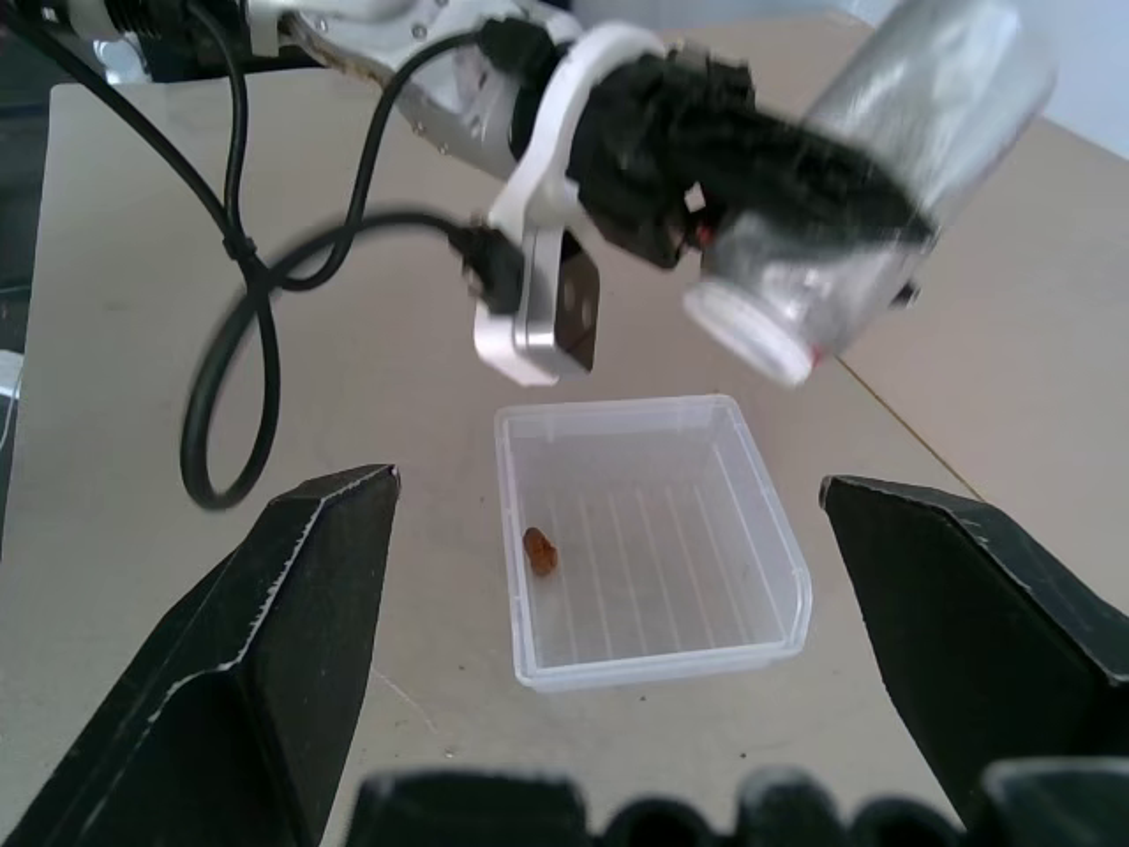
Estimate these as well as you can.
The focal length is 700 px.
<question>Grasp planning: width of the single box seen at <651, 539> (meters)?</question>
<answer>The single box seen at <651, 539>: about 0.107 meters.</answer>
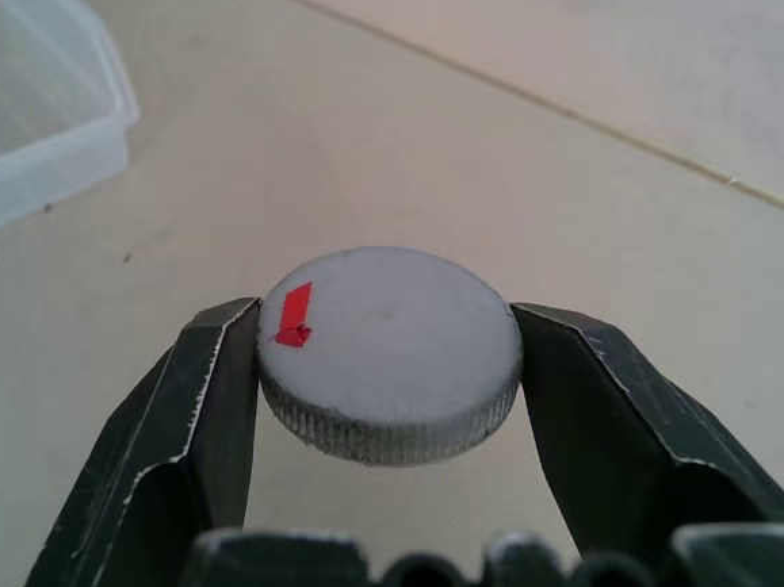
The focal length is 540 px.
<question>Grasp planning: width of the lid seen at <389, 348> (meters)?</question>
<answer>The lid seen at <389, 348>: about 0.043 meters.</answer>
